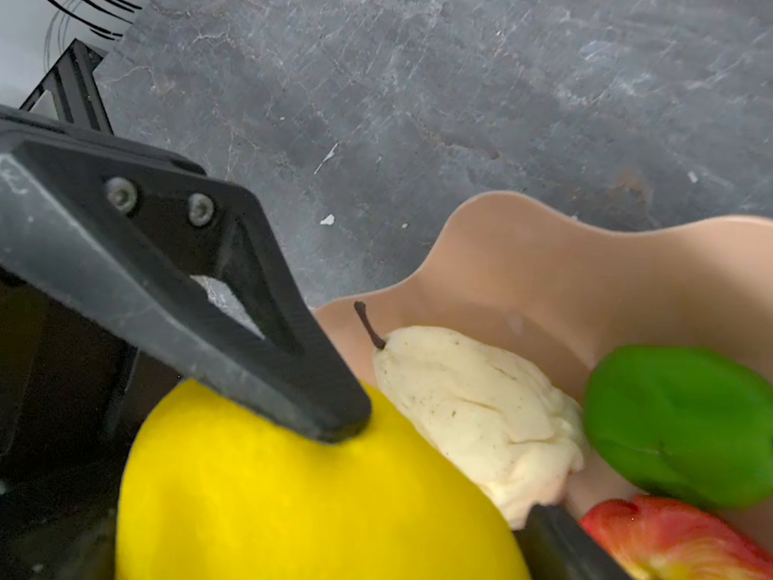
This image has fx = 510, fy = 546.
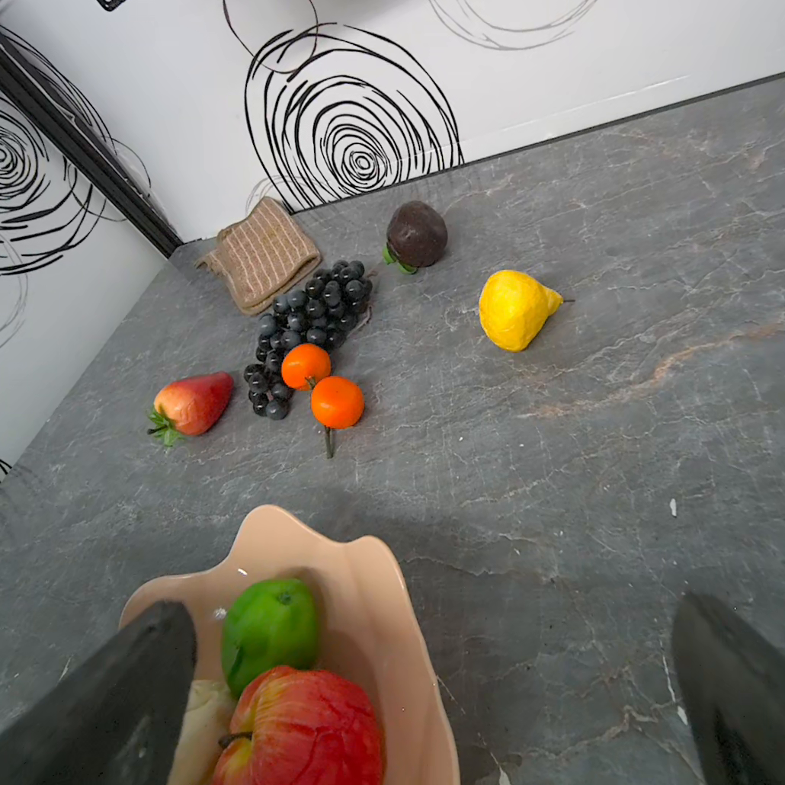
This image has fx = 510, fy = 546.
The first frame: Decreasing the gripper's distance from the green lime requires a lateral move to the right.
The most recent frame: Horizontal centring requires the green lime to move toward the right.
